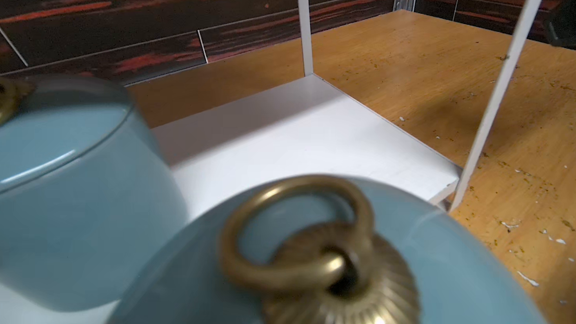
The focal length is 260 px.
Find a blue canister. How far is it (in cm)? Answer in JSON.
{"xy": [58, 200], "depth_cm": 8.9}
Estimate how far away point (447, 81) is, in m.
0.359
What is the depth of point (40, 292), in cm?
10.8
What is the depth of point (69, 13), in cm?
34.2
